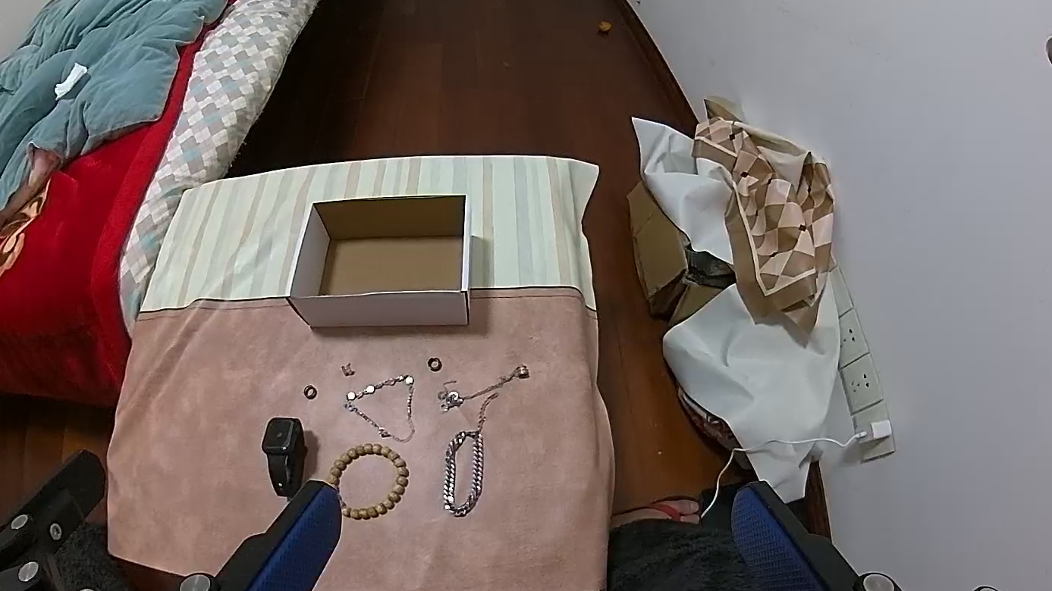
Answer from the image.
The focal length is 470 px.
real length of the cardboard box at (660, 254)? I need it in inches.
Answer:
I make the cardboard box at (660, 254) about 9.9 in.
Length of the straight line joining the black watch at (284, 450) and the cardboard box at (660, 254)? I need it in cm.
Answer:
~76.6 cm
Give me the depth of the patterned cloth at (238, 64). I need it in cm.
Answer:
Roughly 64.1 cm.
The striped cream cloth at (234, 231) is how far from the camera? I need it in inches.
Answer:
About 20.1 in.
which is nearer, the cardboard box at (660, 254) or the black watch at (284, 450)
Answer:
The black watch is closest.
